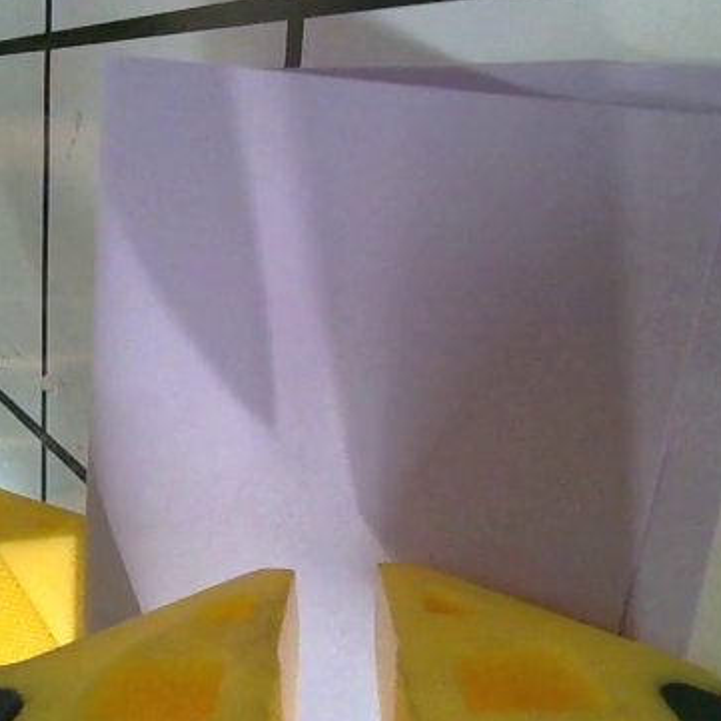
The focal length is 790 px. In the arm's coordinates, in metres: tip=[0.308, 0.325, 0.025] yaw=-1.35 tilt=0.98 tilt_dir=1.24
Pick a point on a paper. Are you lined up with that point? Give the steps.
Paper: pixel (426, 316)
Spot straight below the gripper: (414, 581)
Gap right in the image ~ 0.005 m
Gap up in the image ~ 0.035 m
Image right, in the arm's axes = (cos(yaw), sin(yaw)) = (cos(-1.35), sin(-1.35)) = (0.219, -0.976)
Image up, in the arm's axes = (-sin(yaw), cos(yaw)) = (0.976, 0.219)
Move = gap right * image right + gap up * image up = 0.005 * (0.219, -0.976) + 0.035 * (0.976, 0.219) = (0.035, 0.003) m
Goal = tip + move = (0.308, 0.325) + (0.035, 0.003) = (0.343, 0.328) m
Distance to move = sqrt(0.035**2 + 0.003**2) = 0.035 m
Lined up (within 0.02 m)? 0.035 >= 0.02, so no
